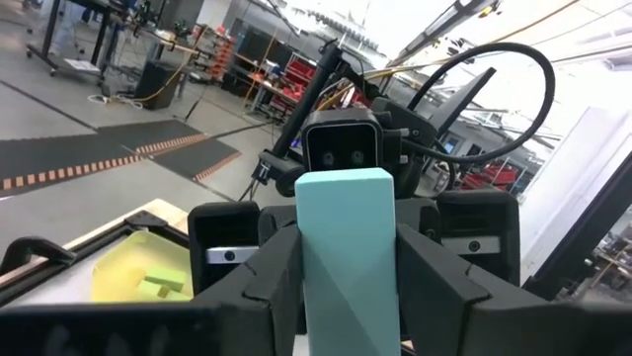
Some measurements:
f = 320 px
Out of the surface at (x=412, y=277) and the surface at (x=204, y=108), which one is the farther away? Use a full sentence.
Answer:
Of the surface at (x=412, y=277) and the surface at (x=204, y=108), the more remote from the camera is the surface at (x=204, y=108).
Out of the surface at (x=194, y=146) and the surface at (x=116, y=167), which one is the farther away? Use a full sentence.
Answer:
Of the surface at (x=194, y=146) and the surface at (x=116, y=167), the more remote from the camera is the surface at (x=194, y=146).
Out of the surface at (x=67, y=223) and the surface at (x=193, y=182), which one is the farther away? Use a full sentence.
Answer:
Of the surface at (x=67, y=223) and the surface at (x=193, y=182), the more remote from the camera is the surface at (x=193, y=182).
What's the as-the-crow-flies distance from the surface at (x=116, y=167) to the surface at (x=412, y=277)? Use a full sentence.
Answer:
Going straight from the surface at (x=116, y=167) to the surface at (x=412, y=277) covers 2.74 m.
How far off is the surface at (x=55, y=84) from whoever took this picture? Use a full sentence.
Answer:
The z-distance from the camera to the surface at (x=55, y=84) is 3.11 m.
